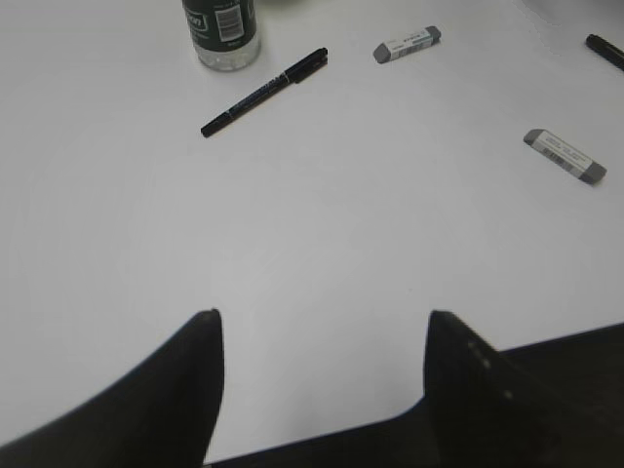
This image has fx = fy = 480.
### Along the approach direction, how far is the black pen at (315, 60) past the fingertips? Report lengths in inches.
14.3 inches

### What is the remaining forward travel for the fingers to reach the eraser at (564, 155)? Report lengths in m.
0.283 meters

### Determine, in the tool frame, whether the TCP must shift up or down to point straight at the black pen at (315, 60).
up

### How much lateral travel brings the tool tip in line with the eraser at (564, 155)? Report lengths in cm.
19.9 centimeters right

